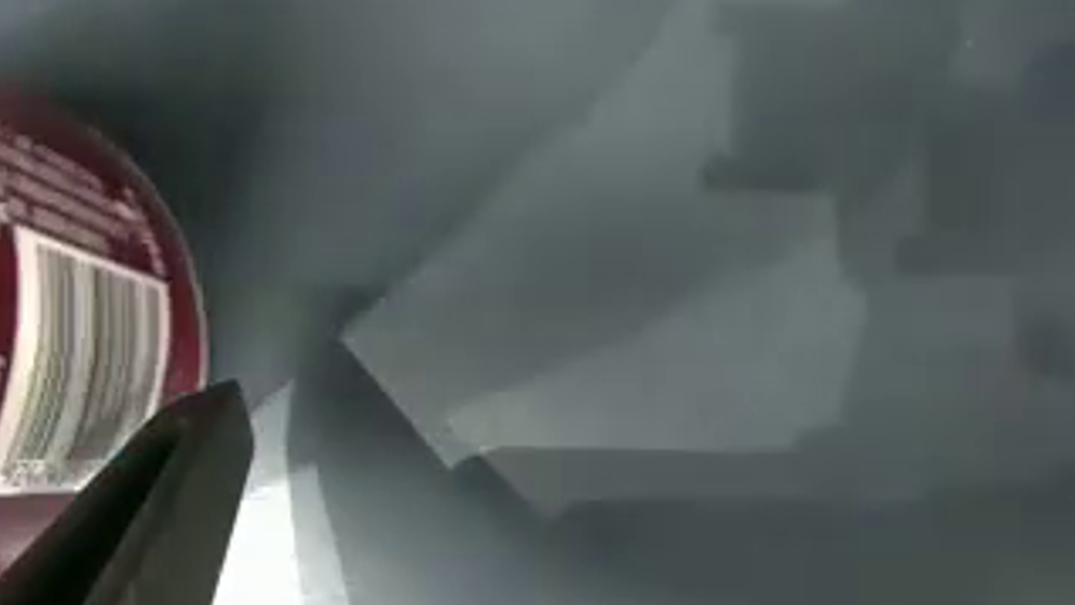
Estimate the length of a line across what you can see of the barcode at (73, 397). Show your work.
True size ~ 2.5 cm
Edge pixels: (57, 492), (98, 259)
Size in the image = sqrt((98 - 57)**2 + (492 - 259)**2) = 237 px
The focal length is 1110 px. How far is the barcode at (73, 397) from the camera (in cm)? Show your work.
Depth = focal length * true size / size in the image = 1110 * 2.5 / 237 = 11.7 cm
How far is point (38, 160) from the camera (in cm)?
11.2
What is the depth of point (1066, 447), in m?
0.15
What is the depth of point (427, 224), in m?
0.15
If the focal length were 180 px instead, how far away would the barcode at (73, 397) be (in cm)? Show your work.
Depth = focal length * true size / size in the image = 180 * 2.5 / 237 = 1.9 cm
